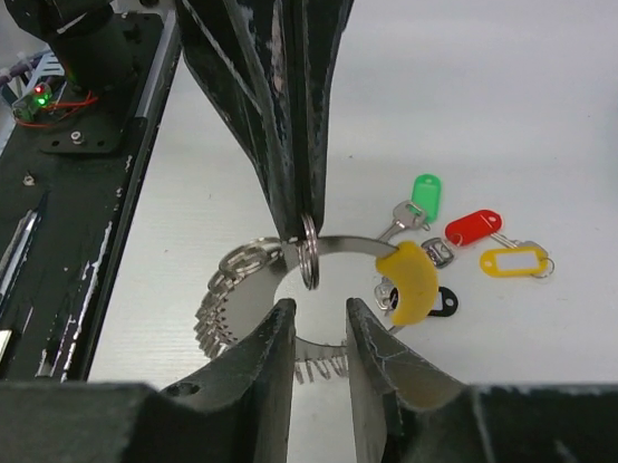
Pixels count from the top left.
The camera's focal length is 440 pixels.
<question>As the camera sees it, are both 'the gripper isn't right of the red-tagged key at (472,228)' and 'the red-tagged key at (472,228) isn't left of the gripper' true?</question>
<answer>yes</answer>
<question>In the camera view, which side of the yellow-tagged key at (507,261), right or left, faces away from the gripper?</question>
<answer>right</answer>
